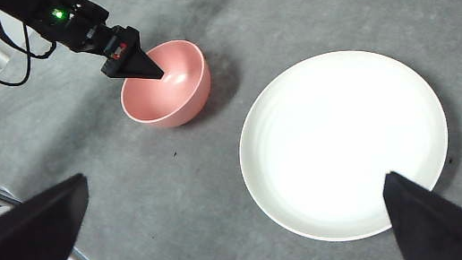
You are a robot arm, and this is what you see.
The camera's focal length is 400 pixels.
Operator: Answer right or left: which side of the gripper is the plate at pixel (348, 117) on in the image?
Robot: Right.
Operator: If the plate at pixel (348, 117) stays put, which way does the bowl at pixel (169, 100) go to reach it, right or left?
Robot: Right.
